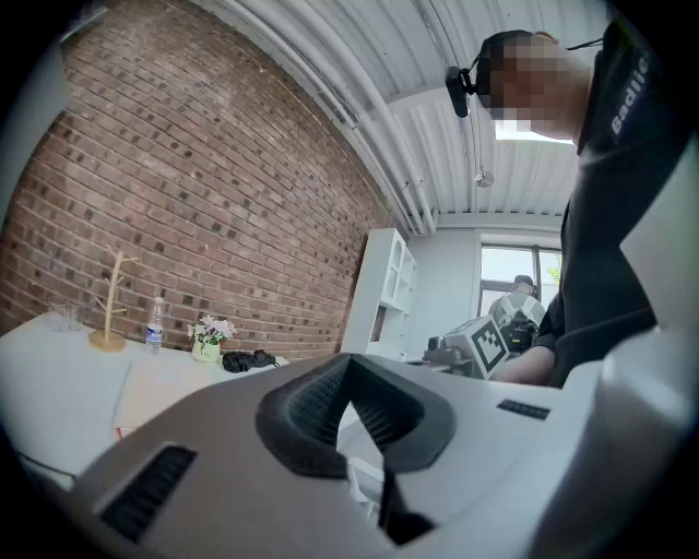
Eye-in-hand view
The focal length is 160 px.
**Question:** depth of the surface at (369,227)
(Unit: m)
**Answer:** About 1.67 meters

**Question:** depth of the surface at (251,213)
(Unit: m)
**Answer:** About 0.75 meters

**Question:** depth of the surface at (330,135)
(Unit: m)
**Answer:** About 1.11 meters

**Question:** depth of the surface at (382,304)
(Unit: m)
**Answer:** About 1.39 meters

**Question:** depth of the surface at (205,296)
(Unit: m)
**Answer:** About 0.61 meters

